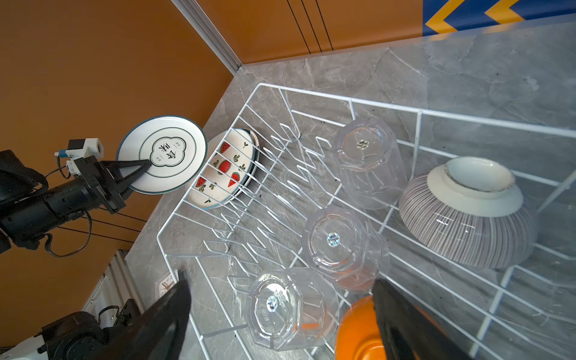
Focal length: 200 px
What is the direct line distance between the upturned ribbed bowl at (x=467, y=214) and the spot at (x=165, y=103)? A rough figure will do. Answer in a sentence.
I get 0.76 m.
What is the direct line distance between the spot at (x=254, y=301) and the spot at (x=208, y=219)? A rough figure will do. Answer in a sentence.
I get 0.31 m.
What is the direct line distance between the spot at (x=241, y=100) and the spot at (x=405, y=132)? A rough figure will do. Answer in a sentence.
I get 0.48 m.
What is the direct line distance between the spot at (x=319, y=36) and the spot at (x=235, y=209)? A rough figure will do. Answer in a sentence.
I get 0.46 m.
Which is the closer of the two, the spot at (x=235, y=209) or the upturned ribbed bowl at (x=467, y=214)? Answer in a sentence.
It's the upturned ribbed bowl at (x=467, y=214).
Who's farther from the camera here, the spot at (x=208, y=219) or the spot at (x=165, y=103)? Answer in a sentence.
The farther one is the spot at (x=165, y=103).
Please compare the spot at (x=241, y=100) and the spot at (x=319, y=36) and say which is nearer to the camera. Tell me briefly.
Going with the spot at (x=319, y=36).
